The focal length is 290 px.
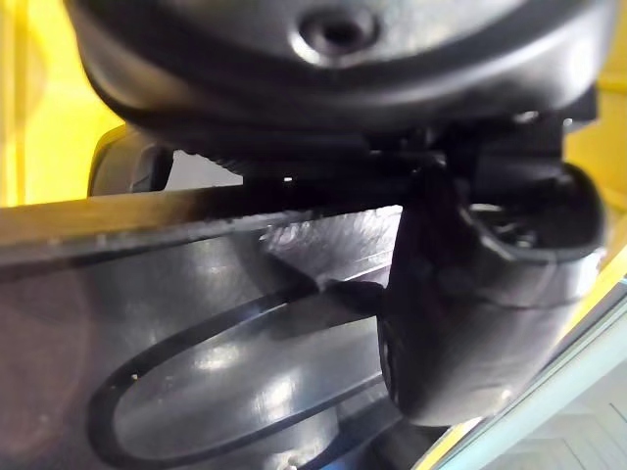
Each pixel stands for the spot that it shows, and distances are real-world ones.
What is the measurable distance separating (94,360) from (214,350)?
0.028 metres

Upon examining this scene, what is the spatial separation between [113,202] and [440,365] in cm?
8.4

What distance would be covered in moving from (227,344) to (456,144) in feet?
0.260

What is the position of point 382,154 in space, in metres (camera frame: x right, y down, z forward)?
(0.011, -0.020, 0.060)

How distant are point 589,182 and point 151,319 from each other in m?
0.098

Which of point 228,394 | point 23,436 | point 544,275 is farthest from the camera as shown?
point 228,394

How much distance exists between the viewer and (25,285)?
56 mm

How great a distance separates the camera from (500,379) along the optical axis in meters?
0.068

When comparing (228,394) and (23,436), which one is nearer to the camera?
(23,436)

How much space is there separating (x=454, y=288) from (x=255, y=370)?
0.237 feet

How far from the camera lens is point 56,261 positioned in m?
0.057

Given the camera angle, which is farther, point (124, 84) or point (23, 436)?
point (23, 436)

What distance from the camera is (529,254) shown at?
0.047 metres

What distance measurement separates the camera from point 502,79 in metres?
0.044

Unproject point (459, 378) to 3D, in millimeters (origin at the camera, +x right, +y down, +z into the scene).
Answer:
(30, 29, 67)

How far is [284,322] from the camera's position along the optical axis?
9.5 centimetres

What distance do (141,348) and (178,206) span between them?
0.038 meters

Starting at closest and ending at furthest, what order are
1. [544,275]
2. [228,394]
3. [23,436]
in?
[544,275], [23,436], [228,394]

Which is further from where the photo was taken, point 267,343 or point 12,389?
point 267,343

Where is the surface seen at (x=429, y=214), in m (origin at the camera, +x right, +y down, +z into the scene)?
(0.022, -0.008, 0.062)

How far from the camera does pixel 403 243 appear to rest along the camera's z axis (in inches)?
2.89

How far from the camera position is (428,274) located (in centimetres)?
6.4

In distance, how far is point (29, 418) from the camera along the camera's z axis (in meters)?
0.068
